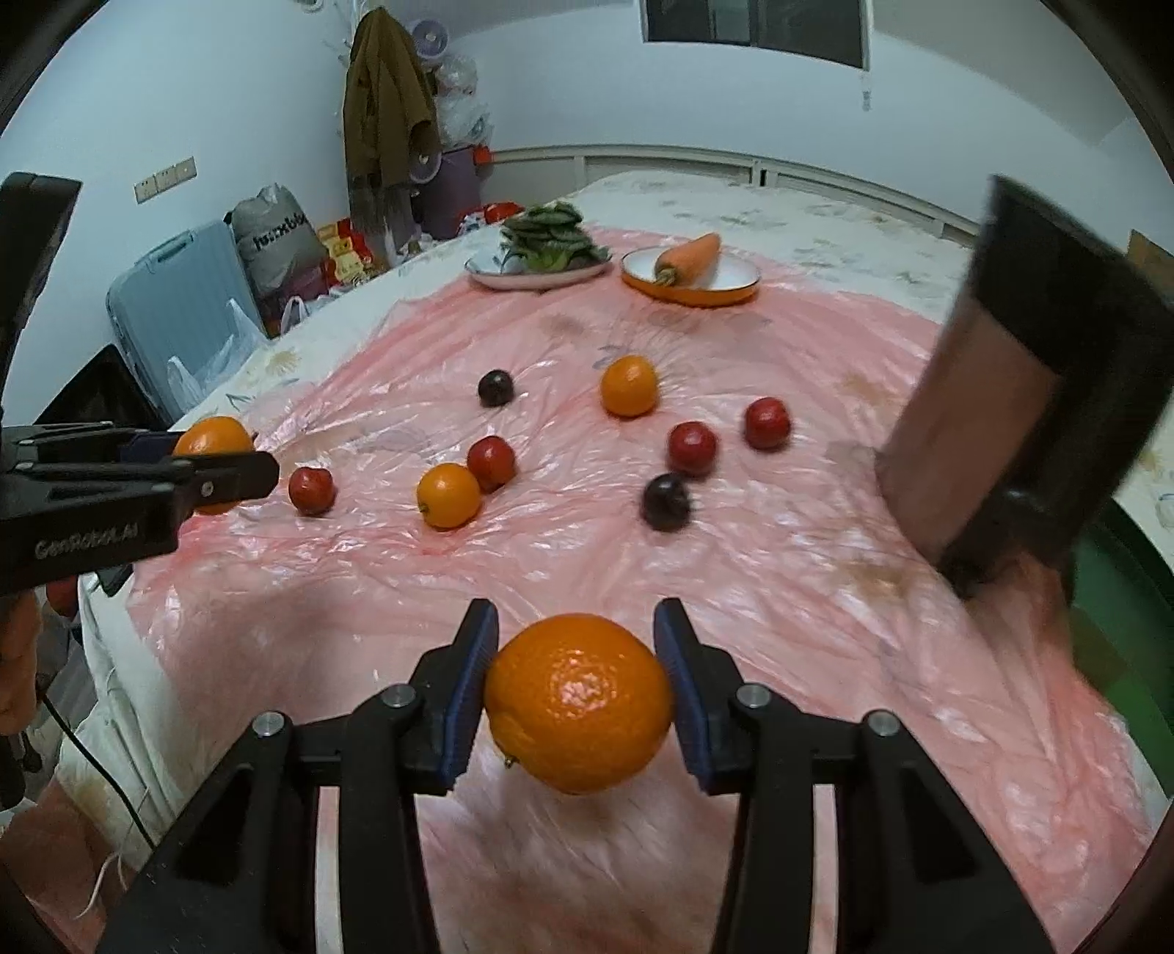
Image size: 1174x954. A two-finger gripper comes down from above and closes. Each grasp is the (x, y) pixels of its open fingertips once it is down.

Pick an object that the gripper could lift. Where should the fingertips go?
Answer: [[453, 393], [539, 387]]

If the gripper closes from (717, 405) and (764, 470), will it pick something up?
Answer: No

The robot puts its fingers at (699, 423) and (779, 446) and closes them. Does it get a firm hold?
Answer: No

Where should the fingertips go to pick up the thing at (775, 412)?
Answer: [[726, 418], [805, 442]]

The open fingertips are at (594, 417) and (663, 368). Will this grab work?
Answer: Yes

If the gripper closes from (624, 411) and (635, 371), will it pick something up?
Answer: Yes

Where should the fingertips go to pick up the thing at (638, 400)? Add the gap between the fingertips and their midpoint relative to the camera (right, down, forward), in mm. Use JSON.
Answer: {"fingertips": [[586, 385], [674, 393]], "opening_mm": 64, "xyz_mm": [39, -74, 316]}

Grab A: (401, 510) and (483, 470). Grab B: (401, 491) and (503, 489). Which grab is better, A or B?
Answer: B

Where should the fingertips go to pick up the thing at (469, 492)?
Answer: [[406, 508], [491, 488]]

